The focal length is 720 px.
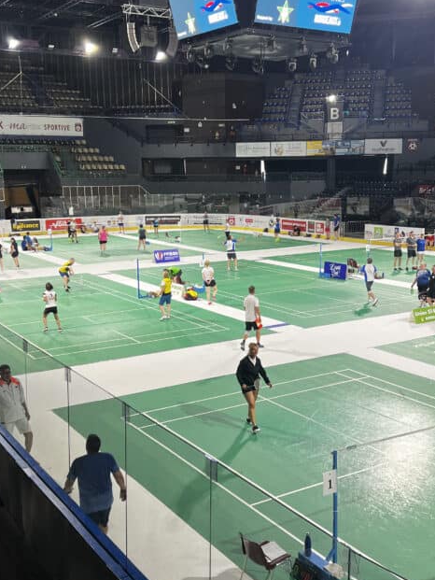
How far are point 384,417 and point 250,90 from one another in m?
52.8

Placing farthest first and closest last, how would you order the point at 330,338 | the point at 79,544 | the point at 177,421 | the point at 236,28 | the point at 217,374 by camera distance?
the point at 236,28
the point at 330,338
the point at 217,374
the point at 177,421
the point at 79,544

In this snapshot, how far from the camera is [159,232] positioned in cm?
5390

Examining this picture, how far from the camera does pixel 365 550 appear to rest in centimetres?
870

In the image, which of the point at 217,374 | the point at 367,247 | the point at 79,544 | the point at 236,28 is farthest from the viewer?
the point at 367,247

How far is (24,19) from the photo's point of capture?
5991 centimetres

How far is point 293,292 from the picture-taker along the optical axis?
91.4 feet

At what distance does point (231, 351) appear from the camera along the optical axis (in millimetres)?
18837

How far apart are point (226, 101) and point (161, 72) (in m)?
8.26

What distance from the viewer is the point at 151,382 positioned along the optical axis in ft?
53.1

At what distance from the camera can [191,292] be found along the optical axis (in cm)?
2618

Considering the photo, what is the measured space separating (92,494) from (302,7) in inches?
980

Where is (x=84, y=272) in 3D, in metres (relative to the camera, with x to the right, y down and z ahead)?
(-6.12, -0.81, 33.45)

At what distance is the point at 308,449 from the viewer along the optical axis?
477 inches

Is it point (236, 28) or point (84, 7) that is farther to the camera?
point (84, 7)

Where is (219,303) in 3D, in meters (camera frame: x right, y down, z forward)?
(0.09, 0.48, 25.95)

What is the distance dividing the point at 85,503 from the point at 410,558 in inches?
156

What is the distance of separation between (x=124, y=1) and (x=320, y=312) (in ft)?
106

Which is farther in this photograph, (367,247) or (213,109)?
(213,109)

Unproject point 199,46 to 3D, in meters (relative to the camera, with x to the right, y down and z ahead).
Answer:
(-0.76, -10.33, 30.86)

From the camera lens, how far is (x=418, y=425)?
1319 cm

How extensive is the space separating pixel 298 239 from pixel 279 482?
37945 mm

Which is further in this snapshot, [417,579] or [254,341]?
[254,341]
